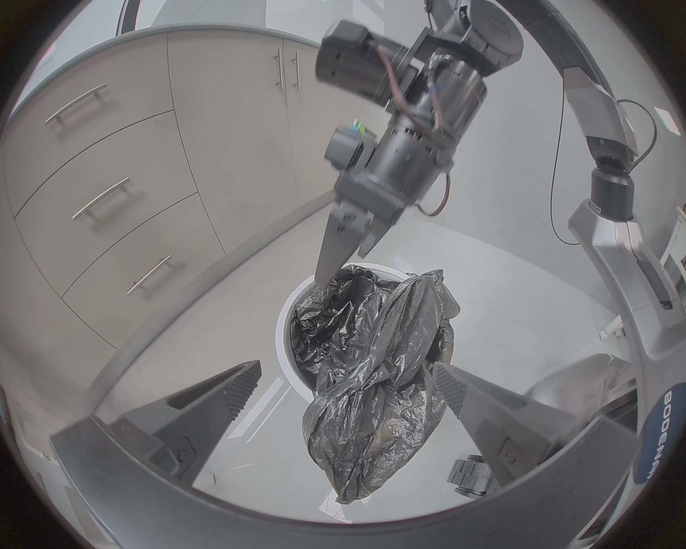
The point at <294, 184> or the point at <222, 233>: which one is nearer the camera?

the point at <222, 233>

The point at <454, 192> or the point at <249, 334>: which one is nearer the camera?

the point at <249, 334>

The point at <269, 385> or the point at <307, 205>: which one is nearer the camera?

the point at <269, 385>

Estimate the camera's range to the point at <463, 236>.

79.8 centimeters

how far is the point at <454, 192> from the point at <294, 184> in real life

72.2 centimeters

